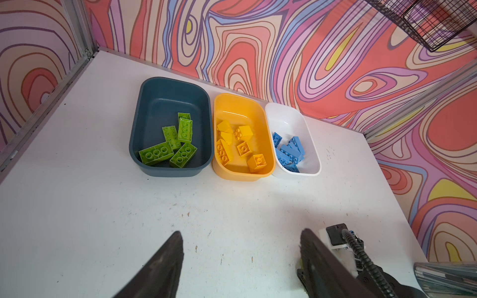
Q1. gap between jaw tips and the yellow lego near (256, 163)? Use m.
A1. Approx. 0.347 meters.

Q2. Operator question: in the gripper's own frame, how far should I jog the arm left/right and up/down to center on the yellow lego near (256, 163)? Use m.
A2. Right by 0.047 meters and down by 0.145 meters.

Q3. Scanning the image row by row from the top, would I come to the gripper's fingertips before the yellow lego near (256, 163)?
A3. No.

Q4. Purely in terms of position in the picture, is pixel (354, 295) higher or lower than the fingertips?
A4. Lower.

